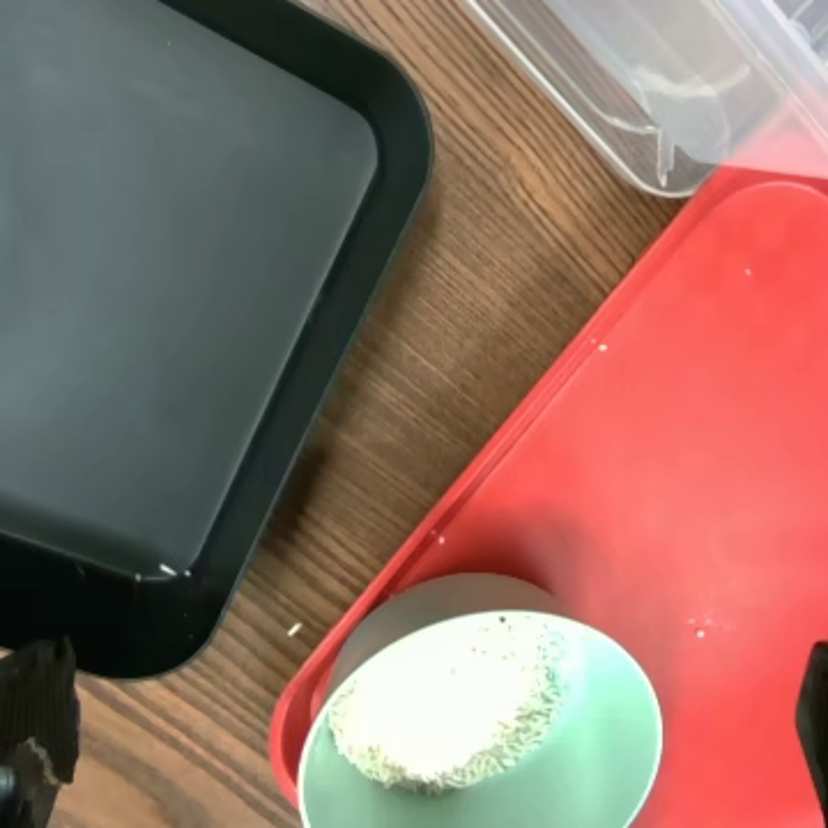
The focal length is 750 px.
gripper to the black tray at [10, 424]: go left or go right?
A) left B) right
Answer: A)
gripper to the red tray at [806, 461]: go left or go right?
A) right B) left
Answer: A)
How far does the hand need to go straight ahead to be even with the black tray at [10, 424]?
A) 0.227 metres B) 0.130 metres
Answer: B)
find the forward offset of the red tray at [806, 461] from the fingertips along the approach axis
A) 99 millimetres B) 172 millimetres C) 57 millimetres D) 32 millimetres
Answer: B)
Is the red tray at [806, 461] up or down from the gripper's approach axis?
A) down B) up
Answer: A)
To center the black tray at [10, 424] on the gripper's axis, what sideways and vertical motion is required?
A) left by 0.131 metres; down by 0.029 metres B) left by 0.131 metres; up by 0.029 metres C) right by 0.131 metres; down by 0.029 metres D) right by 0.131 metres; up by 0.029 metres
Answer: A)
